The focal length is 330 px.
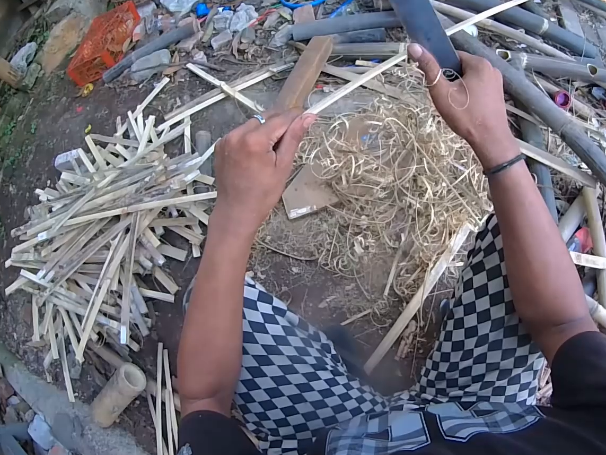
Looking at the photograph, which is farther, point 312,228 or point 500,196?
point 312,228

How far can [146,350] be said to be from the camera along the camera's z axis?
782mm

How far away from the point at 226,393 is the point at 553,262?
1.356 ft

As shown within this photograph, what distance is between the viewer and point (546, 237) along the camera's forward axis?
0.914ft

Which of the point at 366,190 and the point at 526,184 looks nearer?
the point at 526,184

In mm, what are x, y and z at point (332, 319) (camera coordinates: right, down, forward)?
(63, 209, 727)

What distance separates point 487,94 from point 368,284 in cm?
52.4

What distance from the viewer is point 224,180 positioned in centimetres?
32.3

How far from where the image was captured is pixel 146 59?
1105 mm

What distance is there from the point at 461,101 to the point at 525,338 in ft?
1.056

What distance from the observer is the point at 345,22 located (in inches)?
37.70

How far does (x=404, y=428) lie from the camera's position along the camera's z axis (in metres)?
0.276

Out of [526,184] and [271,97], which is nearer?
[526,184]

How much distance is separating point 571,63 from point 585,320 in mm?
929

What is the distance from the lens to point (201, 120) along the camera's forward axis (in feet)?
3.161

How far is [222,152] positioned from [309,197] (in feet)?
1.620

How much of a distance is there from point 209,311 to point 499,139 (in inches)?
14.01

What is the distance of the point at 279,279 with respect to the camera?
77.6 cm

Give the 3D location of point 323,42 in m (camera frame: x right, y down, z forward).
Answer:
(0.038, -0.551, 0.869)

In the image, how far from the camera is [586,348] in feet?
0.739

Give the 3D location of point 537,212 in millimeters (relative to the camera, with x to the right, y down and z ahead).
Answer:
(246, -13, 281)
